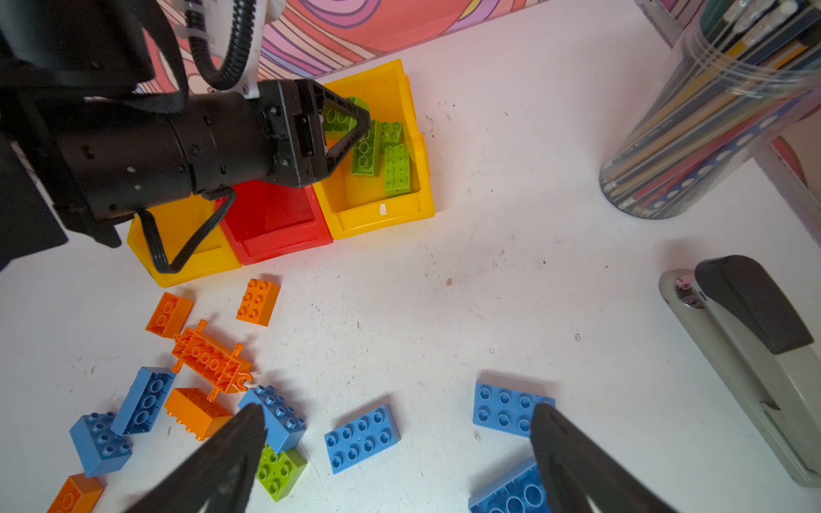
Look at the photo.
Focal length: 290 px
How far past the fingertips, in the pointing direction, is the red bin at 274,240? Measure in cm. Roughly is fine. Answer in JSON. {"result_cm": 25}
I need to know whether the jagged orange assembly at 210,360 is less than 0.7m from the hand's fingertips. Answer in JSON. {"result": true}
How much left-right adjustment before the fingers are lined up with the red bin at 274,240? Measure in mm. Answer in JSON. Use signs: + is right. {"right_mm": -137}
